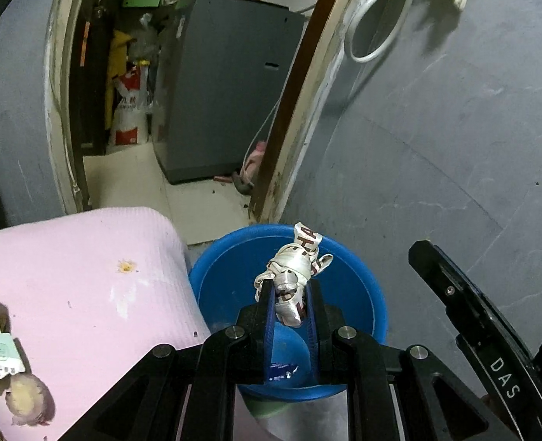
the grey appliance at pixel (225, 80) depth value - 82 cm.
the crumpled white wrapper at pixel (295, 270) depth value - 12 cm.
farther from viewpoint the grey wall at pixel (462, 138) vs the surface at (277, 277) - The grey wall at pixel (462, 138).
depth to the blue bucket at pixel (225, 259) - 35 cm.
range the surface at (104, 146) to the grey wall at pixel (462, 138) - 160 cm.
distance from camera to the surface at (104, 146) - 109 cm.
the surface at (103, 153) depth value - 111 cm.
